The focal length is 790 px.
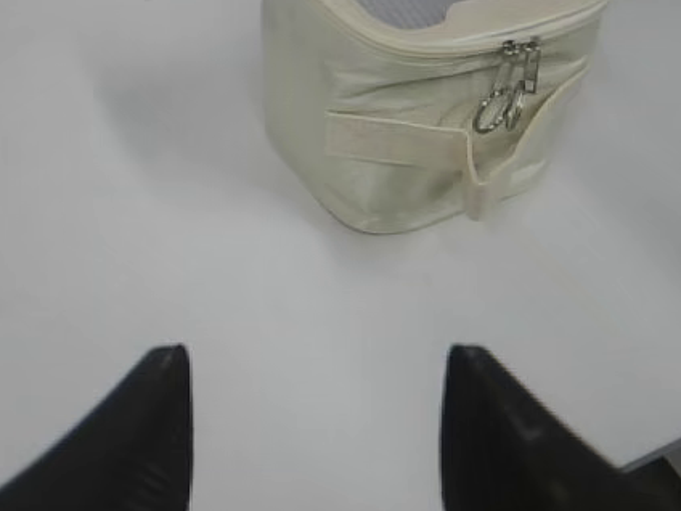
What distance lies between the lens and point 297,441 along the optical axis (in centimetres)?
34.7

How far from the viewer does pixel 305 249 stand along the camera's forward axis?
0.414 m

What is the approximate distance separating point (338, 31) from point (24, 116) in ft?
0.720

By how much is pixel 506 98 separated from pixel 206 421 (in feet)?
0.660

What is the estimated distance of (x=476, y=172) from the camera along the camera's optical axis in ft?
1.327

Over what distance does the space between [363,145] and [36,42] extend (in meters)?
0.261

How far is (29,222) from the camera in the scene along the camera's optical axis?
1.331 feet

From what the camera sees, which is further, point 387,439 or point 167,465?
point 387,439

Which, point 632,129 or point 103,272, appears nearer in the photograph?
point 103,272

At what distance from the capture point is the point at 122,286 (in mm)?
387

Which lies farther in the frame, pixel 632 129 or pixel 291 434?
pixel 632 129

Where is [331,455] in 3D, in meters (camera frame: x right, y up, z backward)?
(-0.004, -0.084, -0.344)

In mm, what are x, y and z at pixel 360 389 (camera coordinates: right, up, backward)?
(9, -60, -366)

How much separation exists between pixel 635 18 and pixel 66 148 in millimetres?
421

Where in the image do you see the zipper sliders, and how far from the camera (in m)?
(509, 47), 0.348 m

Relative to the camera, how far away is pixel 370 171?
390mm

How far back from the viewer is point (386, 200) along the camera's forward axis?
1.340ft

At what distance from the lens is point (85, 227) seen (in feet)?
1.336
